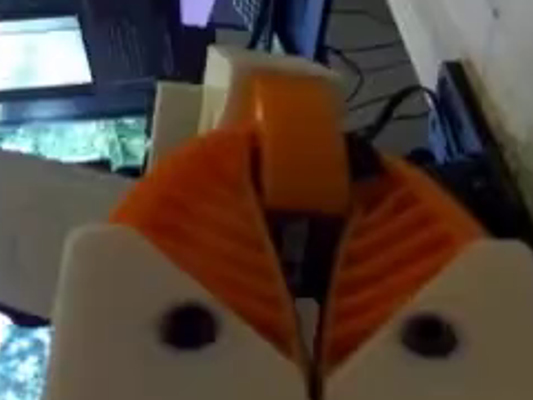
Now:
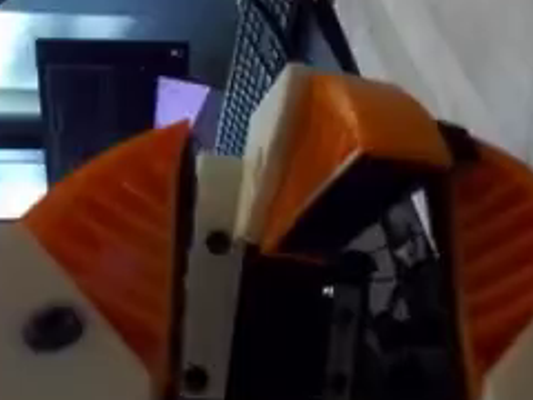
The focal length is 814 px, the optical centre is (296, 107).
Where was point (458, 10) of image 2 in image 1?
out of view
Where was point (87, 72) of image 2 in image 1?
out of view
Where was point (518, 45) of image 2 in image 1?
out of view
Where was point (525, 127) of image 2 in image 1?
out of view
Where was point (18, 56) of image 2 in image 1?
out of view
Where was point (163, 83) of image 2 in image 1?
out of view
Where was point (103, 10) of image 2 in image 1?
out of view
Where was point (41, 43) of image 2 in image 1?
out of view
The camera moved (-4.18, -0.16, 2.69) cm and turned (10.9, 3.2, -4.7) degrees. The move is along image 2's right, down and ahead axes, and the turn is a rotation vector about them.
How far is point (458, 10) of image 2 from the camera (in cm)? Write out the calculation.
Match in image 1: out of view, so can't triangulate
Estimated depth ≈ 53.2 cm
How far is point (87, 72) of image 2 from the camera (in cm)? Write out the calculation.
Match in image 1: out of view, so can't triangulate
Estimated depth ≈ 181.8 cm
